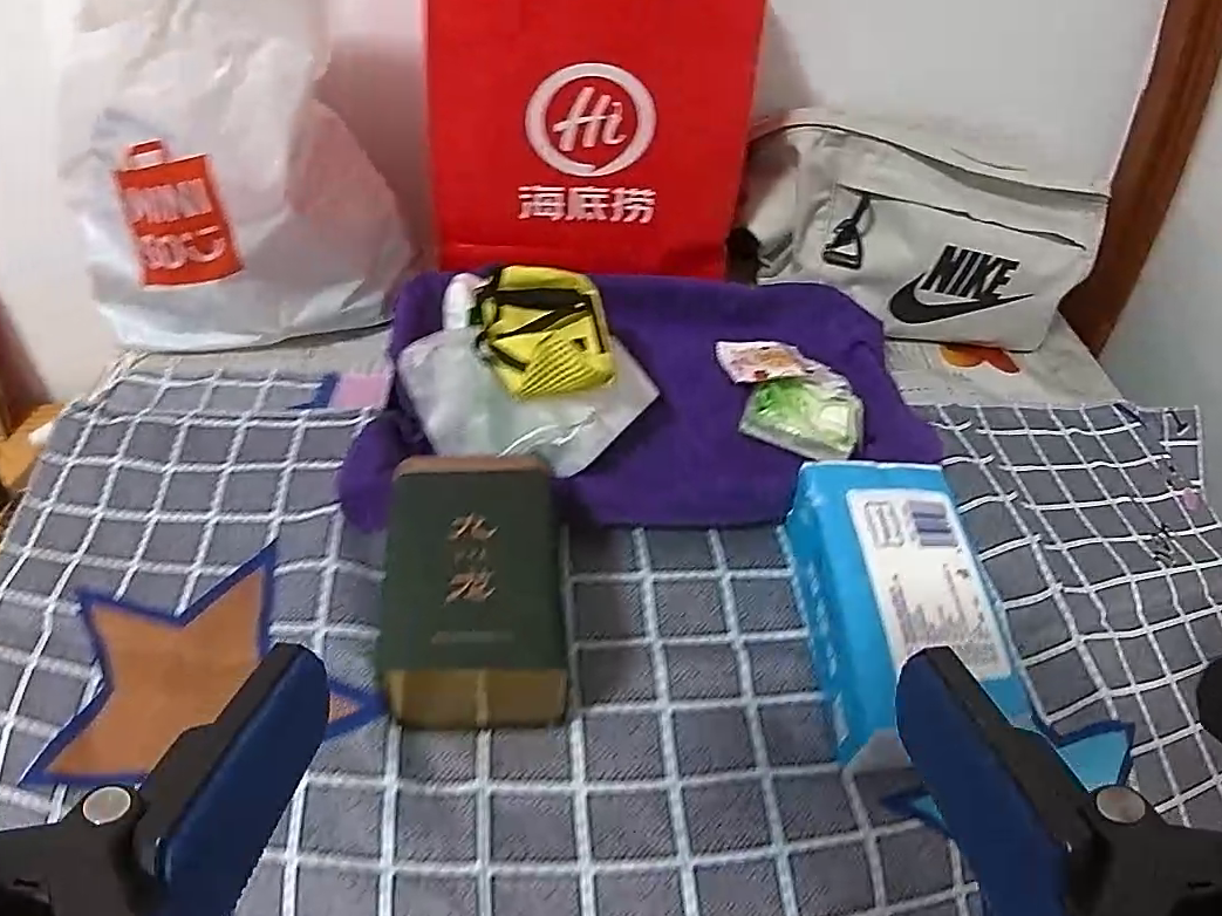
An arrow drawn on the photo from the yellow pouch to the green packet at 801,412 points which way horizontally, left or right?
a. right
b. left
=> a
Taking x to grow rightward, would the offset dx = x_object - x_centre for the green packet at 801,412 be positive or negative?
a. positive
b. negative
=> a
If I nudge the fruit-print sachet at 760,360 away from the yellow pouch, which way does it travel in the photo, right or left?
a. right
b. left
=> a
